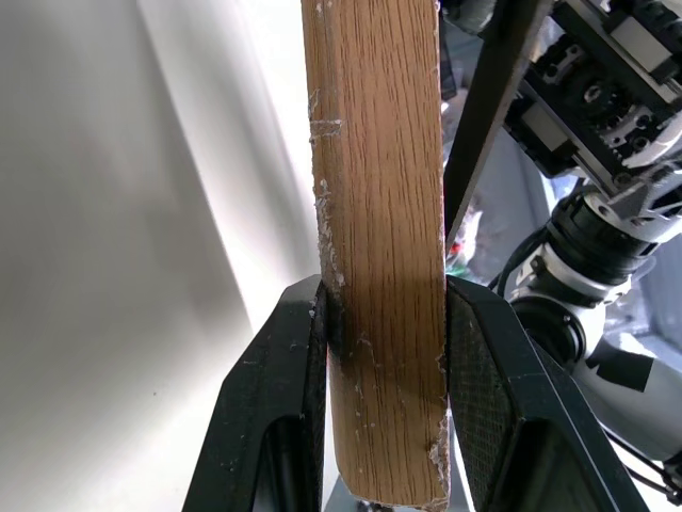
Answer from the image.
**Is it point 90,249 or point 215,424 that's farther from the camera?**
point 90,249

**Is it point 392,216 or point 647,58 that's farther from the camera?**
point 647,58

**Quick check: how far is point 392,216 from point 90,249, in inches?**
3.5in

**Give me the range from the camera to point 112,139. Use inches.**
5.2in

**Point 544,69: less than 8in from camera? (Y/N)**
Y

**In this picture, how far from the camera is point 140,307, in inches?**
5.2in

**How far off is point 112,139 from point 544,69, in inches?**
5.6in

